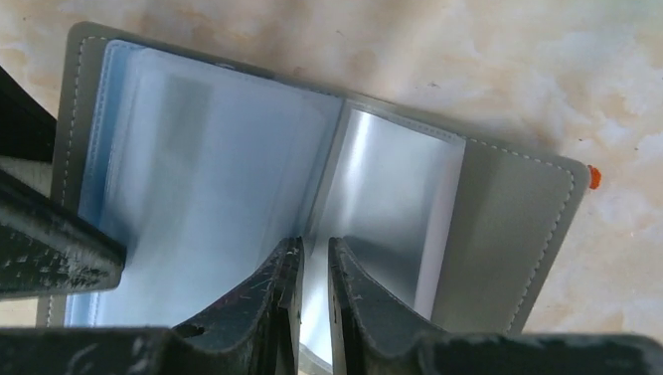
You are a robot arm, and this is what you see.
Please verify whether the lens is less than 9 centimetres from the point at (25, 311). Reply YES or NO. NO
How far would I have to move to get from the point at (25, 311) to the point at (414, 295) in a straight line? 18.2 centimetres
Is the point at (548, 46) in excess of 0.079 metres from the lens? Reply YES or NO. YES
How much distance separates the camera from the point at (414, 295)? 14.6 centimetres
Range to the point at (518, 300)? 14.1 centimetres
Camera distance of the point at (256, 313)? 8.1 centimetres
